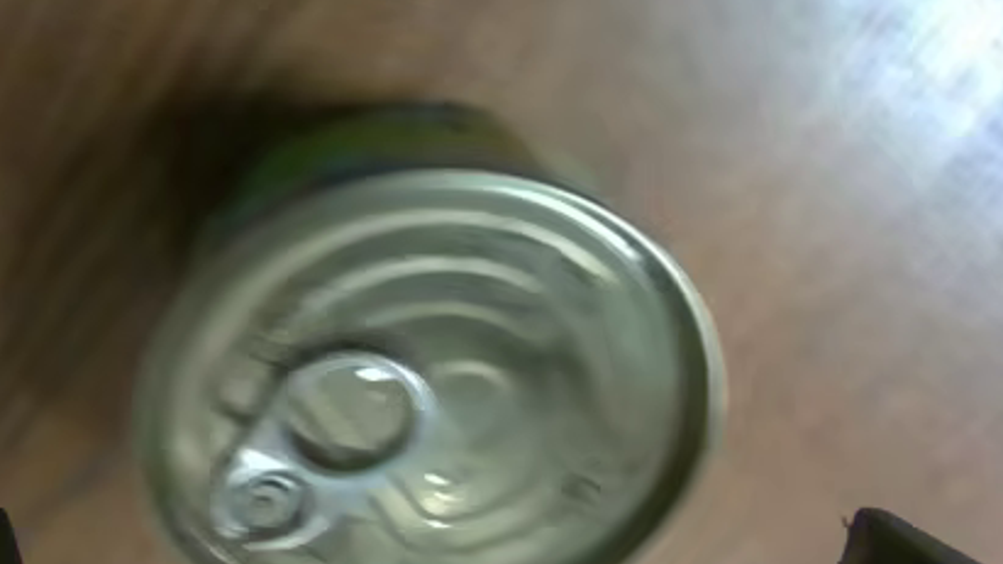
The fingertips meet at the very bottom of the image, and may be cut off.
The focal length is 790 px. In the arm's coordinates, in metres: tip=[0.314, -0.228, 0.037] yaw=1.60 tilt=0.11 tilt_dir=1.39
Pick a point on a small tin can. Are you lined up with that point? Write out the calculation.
Small tin can: pixel (430, 394)
Going straight down, the gripper lands at: (424, 467)
Gap right in the image: about 0.001 m
Gap up in the image: about 0.012 m
Image right, in the arm's axes = (cos(yaw), sin(yaw)) = (cos(1.60), sin(1.60)) = (-0.029, 1.000)
Image up, in the arm's axes = (-sin(yaw), cos(yaw)) = (-1.000, -0.029)
Move = gap right * image right + gap up * image up = 0.001 * (-0.029, 1.000) + 0.012 * (-1.000, -0.029) = (-0.012, 0.001) m
New position = tip + move = (0.314, -0.228) + (-0.012, 0.001) = (0.302, -0.227) m
Distance to move = sqrt((-0.012)^2 + 0.001^2) = 0.012 m
Lined up (within 0.02 m)? 0.012 < 0.02, so yes
